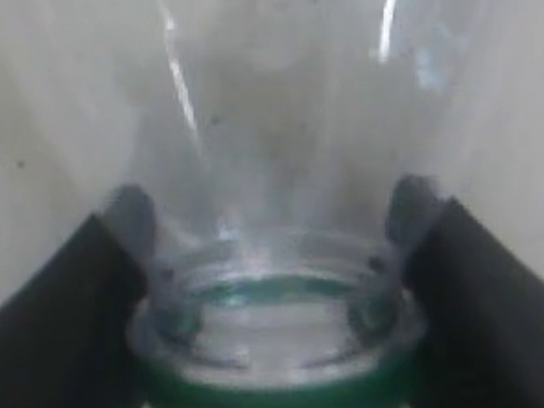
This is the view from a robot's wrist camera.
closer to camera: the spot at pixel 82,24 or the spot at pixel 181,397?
spot at pixel 181,397
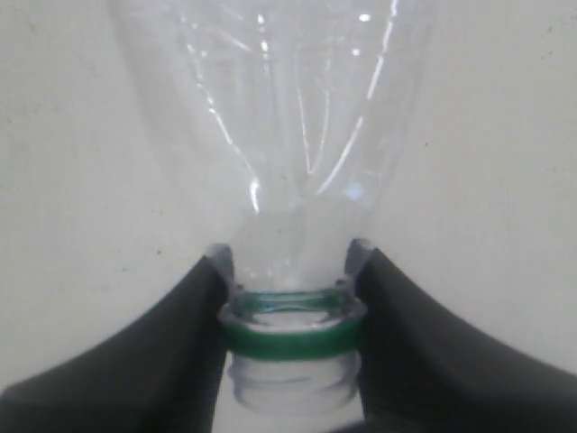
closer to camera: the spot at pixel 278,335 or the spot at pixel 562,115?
spot at pixel 278,335
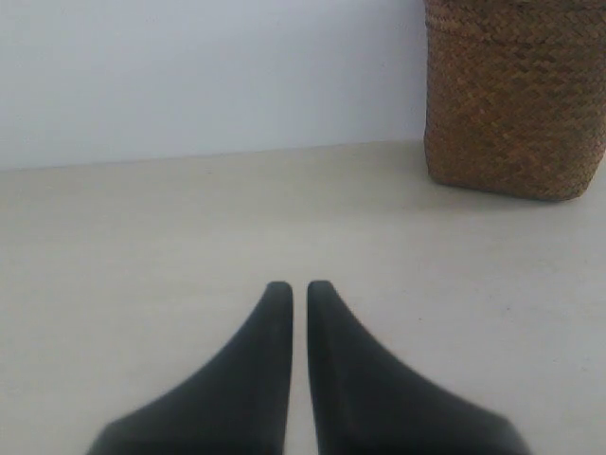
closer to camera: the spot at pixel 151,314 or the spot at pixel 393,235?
spot at pixel 151,314
